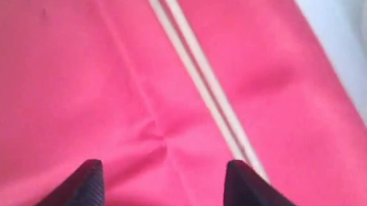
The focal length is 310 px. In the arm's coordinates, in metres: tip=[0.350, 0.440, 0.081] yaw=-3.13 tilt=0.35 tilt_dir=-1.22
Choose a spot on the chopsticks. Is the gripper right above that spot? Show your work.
Chopsticks: pixel (189, 57)
Going straight down, the gripper lands at: (178, 142)
Offset right in the image: about 0.006 m
Offset up in the image: about 0.057 m
Image right, in the arm's axes = (cos(yaw), sin(yaw)) = (cos(-3.13), sin(-3.13)) = (-1.000, -0.012)
Image up, in the arm's axes = (-sin(yaw), cos(yaw)) = (0.012, -1.000)
Move = offset right * image right + offset up * image up = 0.006 * (-1.000, -0.012) + 0.057 * (0.012, -1.000) = (-0.005, -0.057) m
Target = tip + move = (0.350, 0.440) + (-0.005, -0.057) = (0.345, 0.383) m
Distance to move = sqrt((-0.005)^2 + (-0.057)^2) = 0.057 m
Lined up (within 0.02 m)? 0.057 >= 0.02, so no
